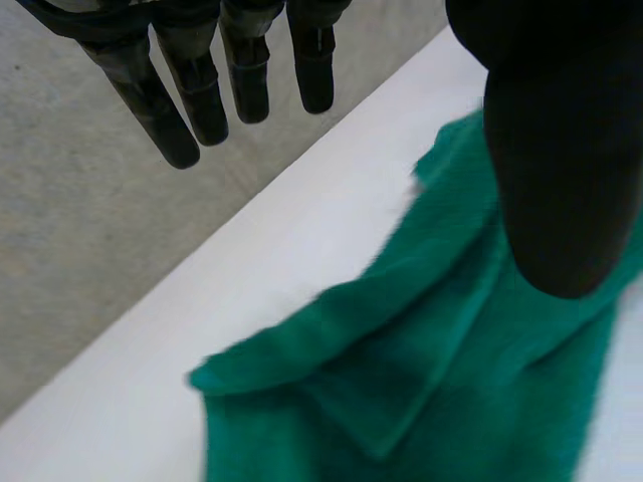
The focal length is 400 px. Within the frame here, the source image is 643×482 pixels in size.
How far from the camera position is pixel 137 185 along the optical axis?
56.1cm

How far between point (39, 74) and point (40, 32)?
0.047 metres

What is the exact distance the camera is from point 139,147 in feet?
1.809

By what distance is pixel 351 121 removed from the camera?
0.688 m

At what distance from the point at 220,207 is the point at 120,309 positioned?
8.51 inches

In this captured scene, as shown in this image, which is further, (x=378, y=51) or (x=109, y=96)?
(x=378, y=51)

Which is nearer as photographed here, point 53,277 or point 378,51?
point 53,277

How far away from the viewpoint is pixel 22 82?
463 millimetres

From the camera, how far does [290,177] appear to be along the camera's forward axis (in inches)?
25.62

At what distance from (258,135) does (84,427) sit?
46.7 cm

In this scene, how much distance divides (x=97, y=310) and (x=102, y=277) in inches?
1.99

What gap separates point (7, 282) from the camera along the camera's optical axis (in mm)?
503

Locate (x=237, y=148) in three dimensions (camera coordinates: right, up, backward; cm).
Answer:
(-13.6, 15.5, -63.4)

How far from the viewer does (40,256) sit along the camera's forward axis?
51.5 cm

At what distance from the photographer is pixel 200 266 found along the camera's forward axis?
1.908ft

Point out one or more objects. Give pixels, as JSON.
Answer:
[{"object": "towel", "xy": [432, 382]}]

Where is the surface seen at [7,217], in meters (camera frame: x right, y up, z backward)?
(-0.392, 0.034, -0.486)

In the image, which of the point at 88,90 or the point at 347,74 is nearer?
the point at 88,90
